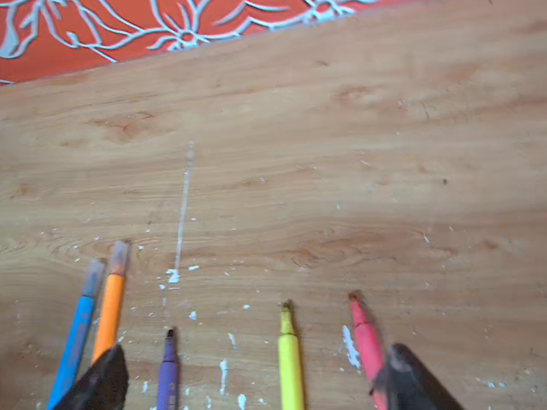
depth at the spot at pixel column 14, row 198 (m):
0.501
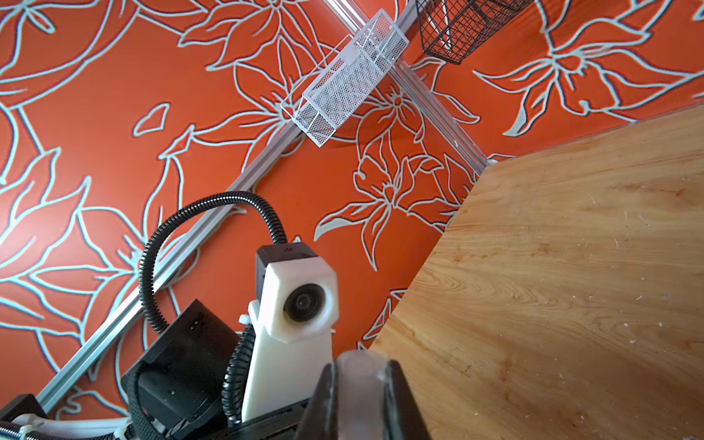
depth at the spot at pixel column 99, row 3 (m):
0.571
